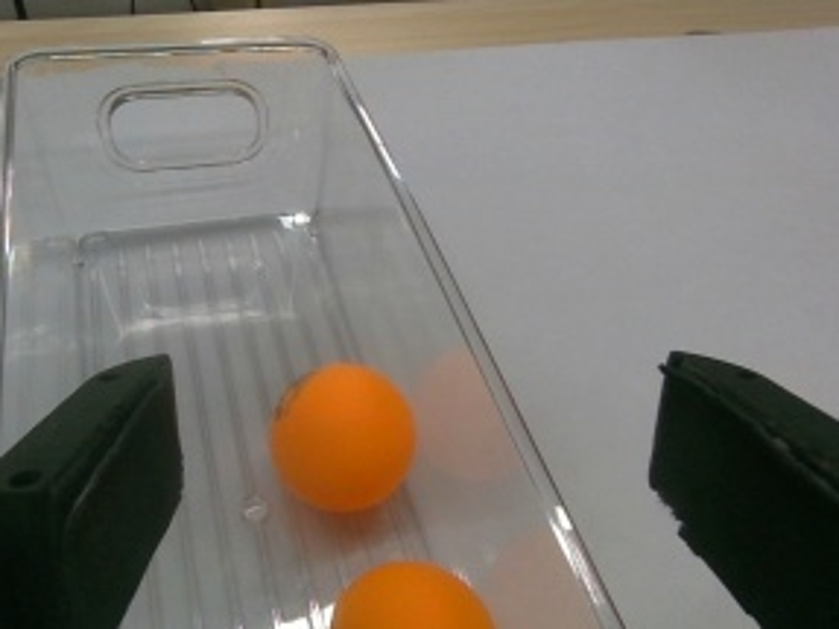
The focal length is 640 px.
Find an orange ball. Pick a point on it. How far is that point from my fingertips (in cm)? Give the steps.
Where the fingertips would meet: at (408, 393), depth ≈ 11.4 cm
Orange ball: at (343, 425), depth ≈ 16.4 cm
Forward = object depth − fingertip depth = 16.4 − 11.4 = 5.0 cm
Right of the fingertips ≈ -1.2 cm
Down from the fingertips ≈ 1.2 cm
Distance = √(forward² + right² + down²) = √(5.0² + (-1.2)² + 1.2²) = 5.3 cm
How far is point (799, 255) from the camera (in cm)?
28.3
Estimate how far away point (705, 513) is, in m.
0.08
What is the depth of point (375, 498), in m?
0.17
